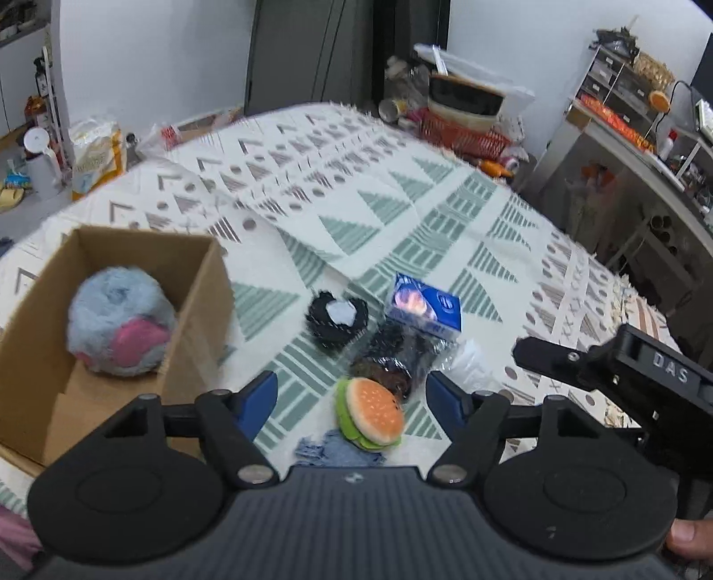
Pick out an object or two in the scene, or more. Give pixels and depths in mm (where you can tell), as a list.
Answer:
- fluffy blue-and-pink ball [118, 326]: 196 mm
- denim scrap [339, 453]: 217 mm
- cluttered shelf [633, 112]
- cardboard box [201, 286]: 201 mm
- plush burger [372, 413]: 221 mm
- patterned cloth [401, 214]: 436 mm

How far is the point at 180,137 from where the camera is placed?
114.9 cm

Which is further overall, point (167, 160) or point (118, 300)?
point (167, 160)

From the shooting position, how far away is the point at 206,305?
211mm

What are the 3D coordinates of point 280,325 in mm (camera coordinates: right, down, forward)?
(-66, 25, 297)

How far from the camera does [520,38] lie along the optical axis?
0.652 metres

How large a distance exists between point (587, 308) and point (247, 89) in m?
1.706

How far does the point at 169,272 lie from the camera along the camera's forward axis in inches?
9.64

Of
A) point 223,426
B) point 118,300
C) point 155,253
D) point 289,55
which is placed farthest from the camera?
point 289,55

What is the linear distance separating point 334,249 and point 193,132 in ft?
4.228

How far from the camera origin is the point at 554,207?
84.1cm

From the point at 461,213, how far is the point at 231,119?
1313 mm

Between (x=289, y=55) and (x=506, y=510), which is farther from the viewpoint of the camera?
(x=289, y=55)

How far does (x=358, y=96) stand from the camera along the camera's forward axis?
698 millimetres

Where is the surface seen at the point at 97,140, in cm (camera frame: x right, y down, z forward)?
(-86.8, -53.5, 77.8)

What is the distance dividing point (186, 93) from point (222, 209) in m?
1.236

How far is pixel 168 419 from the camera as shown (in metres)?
0.083

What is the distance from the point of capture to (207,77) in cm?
115.1
